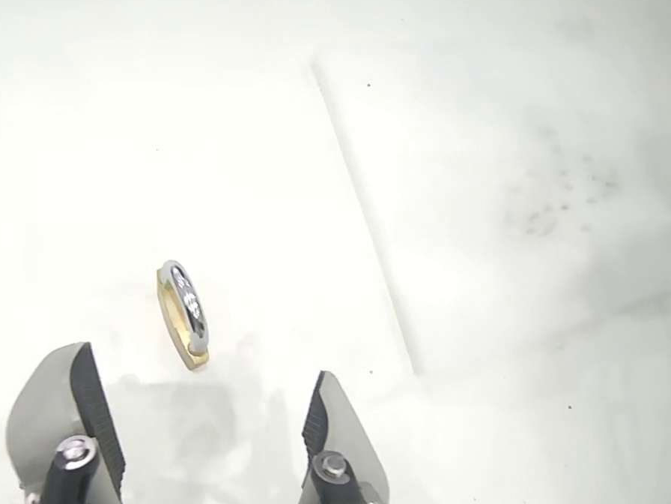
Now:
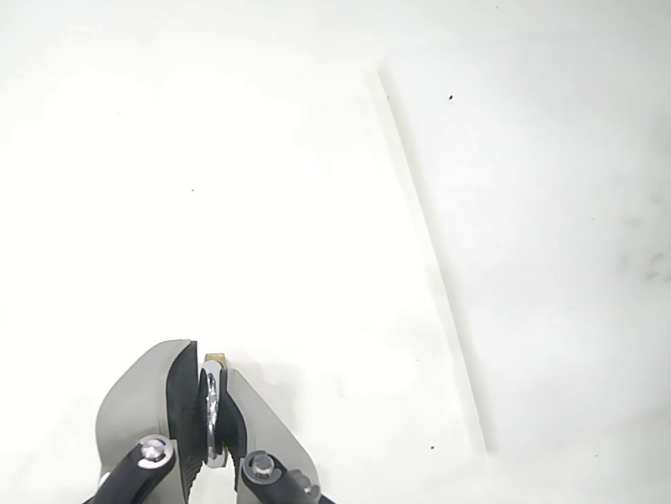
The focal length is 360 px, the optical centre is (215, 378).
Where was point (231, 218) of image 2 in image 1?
[194, 175]
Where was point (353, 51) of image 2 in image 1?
[292, 44]
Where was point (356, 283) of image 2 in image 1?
[302, 233]
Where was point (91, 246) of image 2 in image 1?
[65, 194]
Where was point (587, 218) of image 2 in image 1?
[480, 185]
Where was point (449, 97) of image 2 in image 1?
[367, 84]
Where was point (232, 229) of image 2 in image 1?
[195, 184]
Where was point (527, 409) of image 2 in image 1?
[444, 338]
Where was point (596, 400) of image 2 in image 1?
[497, 330]
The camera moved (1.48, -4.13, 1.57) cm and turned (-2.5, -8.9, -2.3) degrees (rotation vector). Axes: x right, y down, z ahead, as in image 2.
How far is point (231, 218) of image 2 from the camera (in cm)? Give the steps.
Same point in image 1: (194, 175)
Lens distortion: small
Without the rotation = (194, 175) rotated by (2.5, 8.9, 2.3) degrees = (259, 153)
Shift in y = 153 - 218 = -65 px
Pixels from centre = 153 - 378 = -225 px
Depth = (focal length × move down - pixels from centre × move ahead) / shift = (360 × (-4.13) - (-225) × 1.57) / (-65) = (-1486.8 - (-353.25)) / (-65) = -1133.55 / (-65) = 17.4 cm
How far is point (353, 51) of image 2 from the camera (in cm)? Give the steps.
Same point in image 1: (292, 44)
Lens distortion: too large to triangulate
Estimated depth ≈ 16.4 cm
